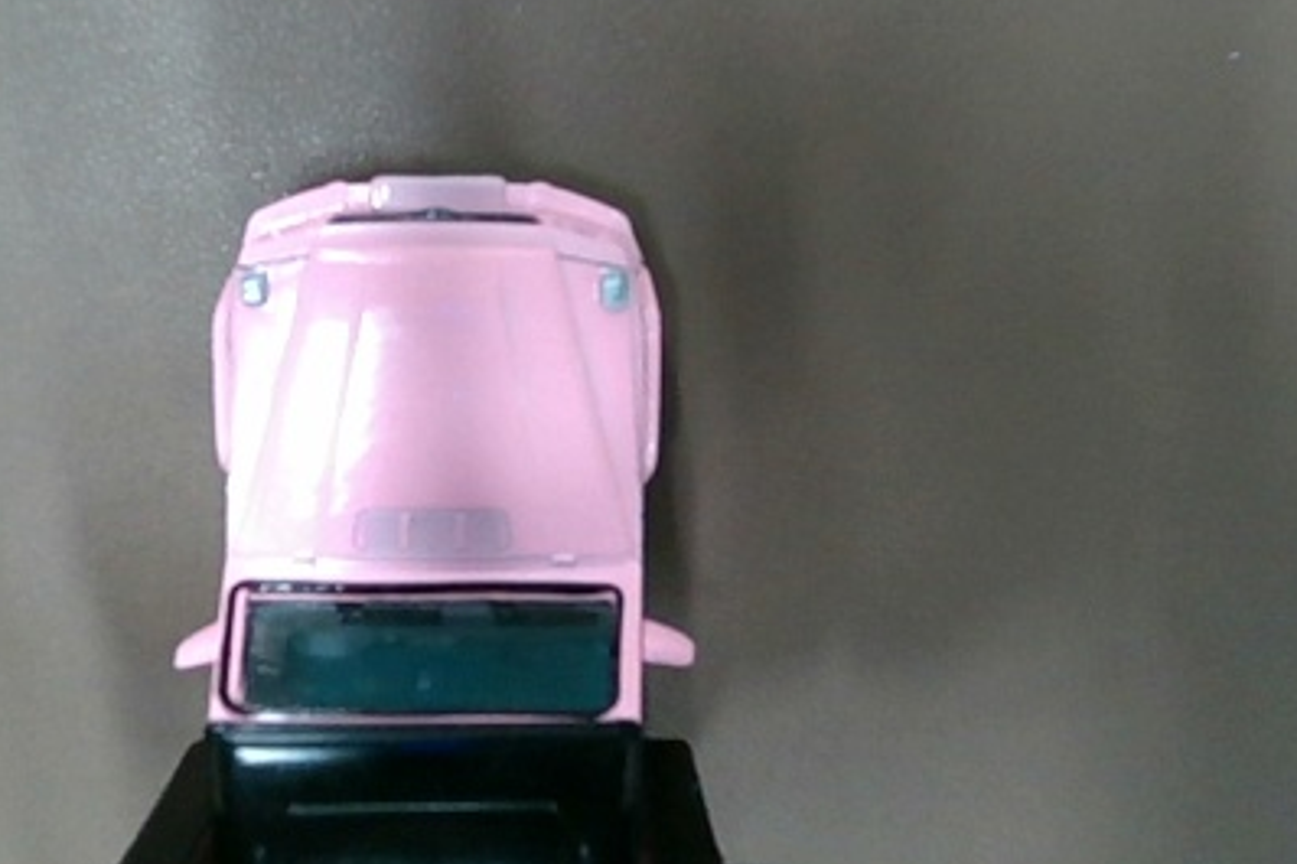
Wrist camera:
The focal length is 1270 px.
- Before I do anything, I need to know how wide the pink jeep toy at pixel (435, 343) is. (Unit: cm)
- 4.7 cm or so.
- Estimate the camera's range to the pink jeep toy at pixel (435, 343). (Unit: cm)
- It's 13.2 cm away.
